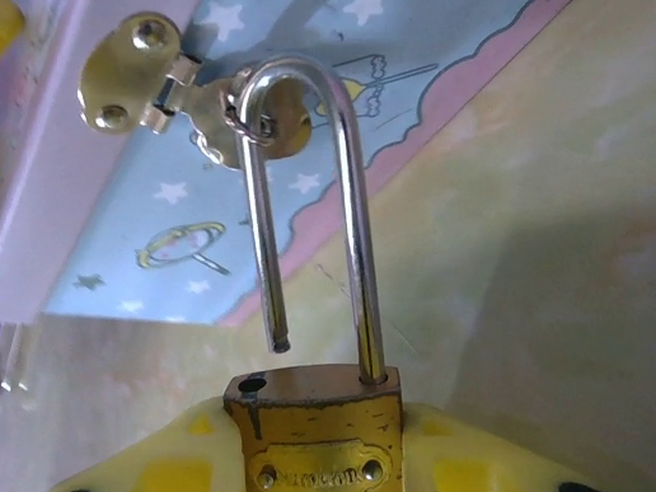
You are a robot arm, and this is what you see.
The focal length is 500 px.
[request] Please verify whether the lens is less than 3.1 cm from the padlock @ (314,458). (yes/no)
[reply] no
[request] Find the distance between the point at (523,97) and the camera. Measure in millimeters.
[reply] 96
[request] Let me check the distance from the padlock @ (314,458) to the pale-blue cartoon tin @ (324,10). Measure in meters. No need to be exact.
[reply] 0.07
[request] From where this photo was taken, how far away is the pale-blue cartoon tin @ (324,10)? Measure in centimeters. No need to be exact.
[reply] 8
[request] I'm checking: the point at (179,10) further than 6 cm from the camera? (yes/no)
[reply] yes
